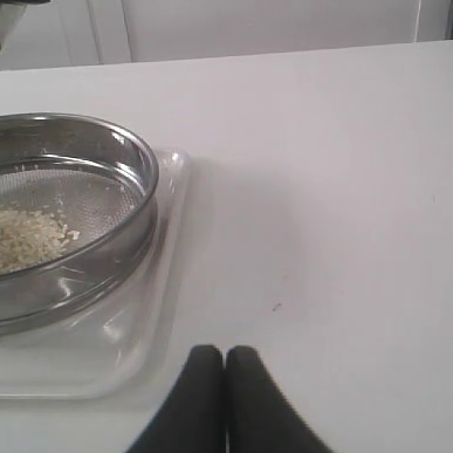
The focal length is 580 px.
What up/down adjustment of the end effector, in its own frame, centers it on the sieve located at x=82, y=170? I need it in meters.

0.041m down

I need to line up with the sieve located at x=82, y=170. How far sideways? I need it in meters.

0.106m to the left

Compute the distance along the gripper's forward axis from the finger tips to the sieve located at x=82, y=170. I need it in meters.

0.362m

